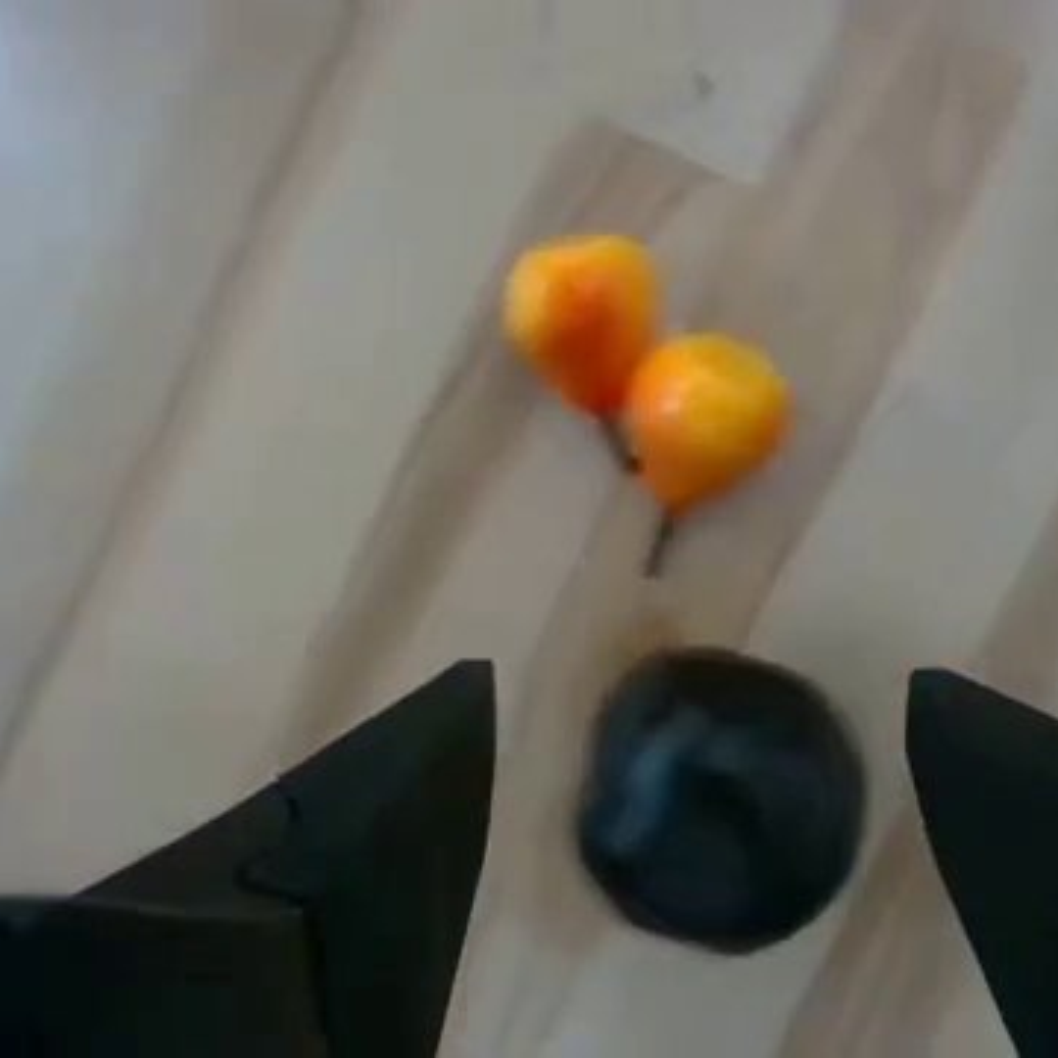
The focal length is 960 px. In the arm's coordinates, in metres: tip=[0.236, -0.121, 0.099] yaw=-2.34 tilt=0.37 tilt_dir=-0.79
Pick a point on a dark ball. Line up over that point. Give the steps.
Dark ball: pixel (721, 792)
Where the gripper would land: (671, 649)
Error right in the picture ~ 0.007 m
Error up in the picture ~ -0.021 m
Picture right, in the arm's axes = (cos(yaw), sin(yaw)) = (cos(-2.34), sin(-2.34)) = (-0.696, -0.718)
Picture up, in the arm's axes = (-sin(yaw), cos(yaw)) = (0.718, -0.696)
Move = error right * picture right + error up * picture up = 0.007 * (-0.696, -0.718) + (-0.021) * (0.718, -0.696) = (-0.020, 0.010) m
New position = tip + move = (0.236, -0.121) + (-0.020, 0.010) = (0.216, -0.111) m
Distance to move = sqrt((-0.020)**2 + 0.010**2) = 0.022 m
Lined up before the move (within 0.02 m)? 0.022 >= 0.02, so no
